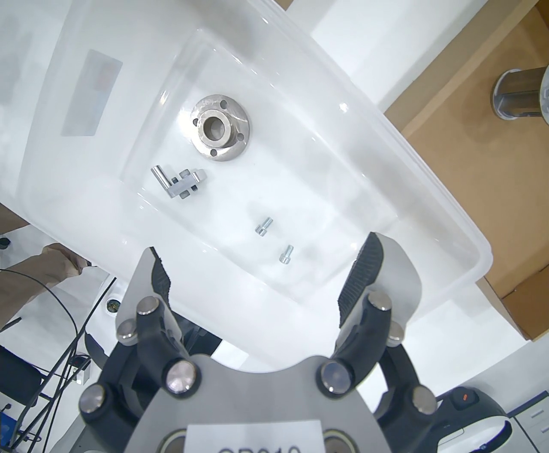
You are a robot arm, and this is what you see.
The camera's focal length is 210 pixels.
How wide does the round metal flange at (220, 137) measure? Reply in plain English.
It's about 53 millimetres across.
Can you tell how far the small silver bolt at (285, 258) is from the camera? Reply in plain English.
Roughly 259 millimetres from the viewpoint.
